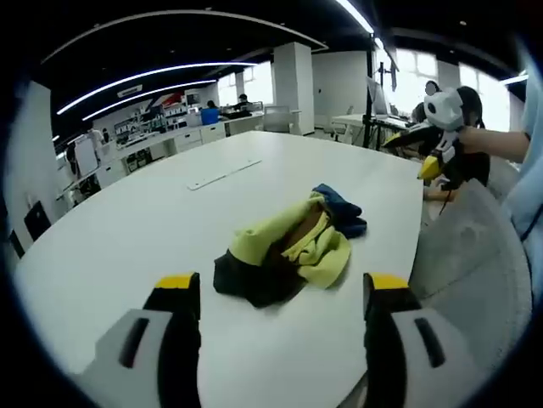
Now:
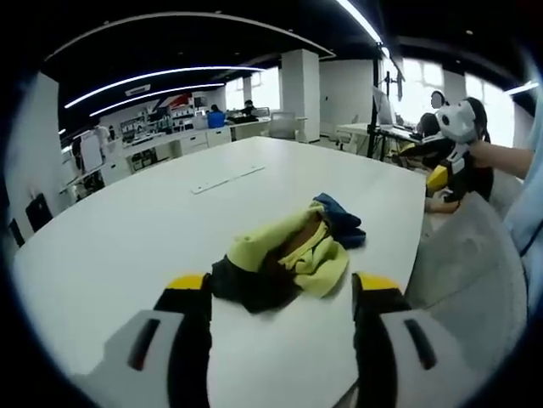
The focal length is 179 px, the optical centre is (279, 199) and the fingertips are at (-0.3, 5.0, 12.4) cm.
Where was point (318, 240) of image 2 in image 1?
[320, 231]
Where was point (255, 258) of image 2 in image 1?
[258, 251]
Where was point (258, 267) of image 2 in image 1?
[261, 260]
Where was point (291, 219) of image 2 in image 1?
[292, 210]
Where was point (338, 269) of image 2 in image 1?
[341, 259]
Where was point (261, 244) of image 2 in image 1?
[264, 237]
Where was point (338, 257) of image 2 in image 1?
[341, 247]
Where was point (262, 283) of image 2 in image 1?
[265, 276]
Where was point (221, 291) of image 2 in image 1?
[223, 287]
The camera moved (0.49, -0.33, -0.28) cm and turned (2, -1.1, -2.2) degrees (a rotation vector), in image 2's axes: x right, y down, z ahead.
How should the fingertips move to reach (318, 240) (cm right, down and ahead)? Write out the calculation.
In image 1: (320, 231)
Lens distortion: small
Corrected for the turn = (320, 231) rotated by (-2, 1.1, 2.2) degrees = (323, 239)
Disparity in x = 323 - 318 = 5 px, too small to triangulate
Estimated depth ≈ 27.0 cm
Right of the camera ≈ 6.1 cm
Down from the camera ≈ 6.4 cm
From the fingertips = (right, down, depth) - fingertips = (6.1, 6.4, 27.0) - (-0.3, 5.0, 12.4) = (6.4, 1.4, 14.6) cm
Between the fingers? no
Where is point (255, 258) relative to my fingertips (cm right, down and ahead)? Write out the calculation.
In image 1: (258, 251)
Lens distortion: small
Corrected for the turn = (258, 251) rotated by (-2, 1.1, 2.2) degrees = (259, 257)
Disparity in x = 259 - 255 = 4 px, too small to triangulate
Estimated depth ≈ 21.4 cm
Right of the camera ≈ -3.0 cm
Down from the camera ≈ 7.4 cm
From the fingertips = (right, down, depth) - fingertips = (-3.0, 7.4, 21.4) - (-0.3, 5.0, 12.4) = (-2.7, 2.4, 9.0) cm
Between the fingers? no
